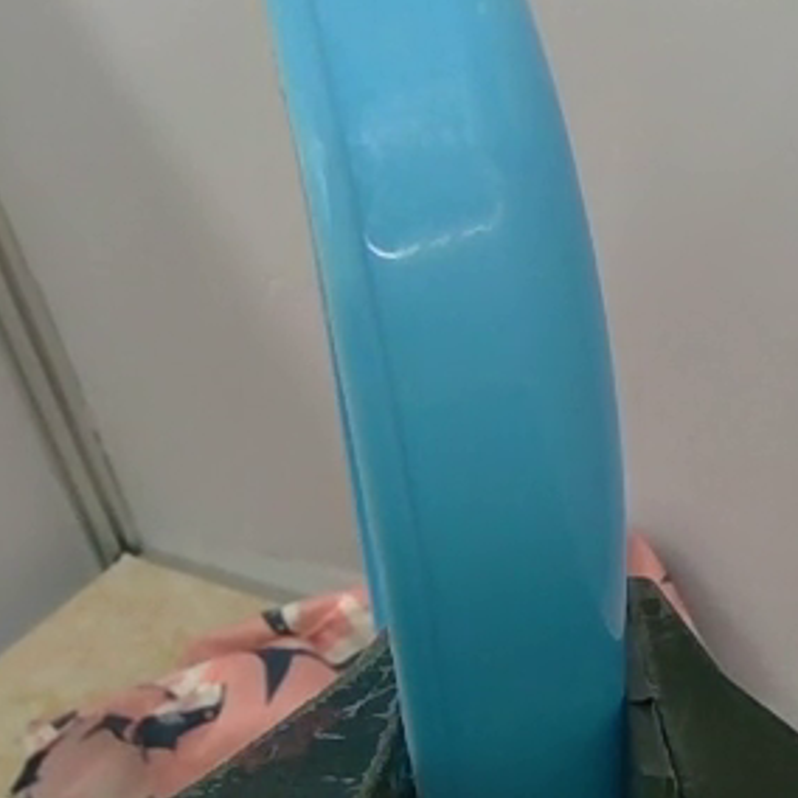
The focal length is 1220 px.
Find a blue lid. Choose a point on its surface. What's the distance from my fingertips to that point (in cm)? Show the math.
Where the fingertips would meet: pixel (550, 597), depth ~ 14.9 cm
Blue lid: pixel (420, 91), depth ~ 8.8 cm
Ahead = object depth - fingertip depth = 8.8 - 14.9 = -6.1 cm
Right of the fingertips ~ -0.8 cm
Down from the fingertips ~ -4.5 cm
Distance = sqrt(ahead**2 + right**2 + down**2) = sqrt((-6.1)**2 + (-0.8)**2 + (-4.5)**2) = 7.6 cm
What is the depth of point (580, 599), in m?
0.095
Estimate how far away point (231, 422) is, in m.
0.874
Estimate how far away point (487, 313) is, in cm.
8.9
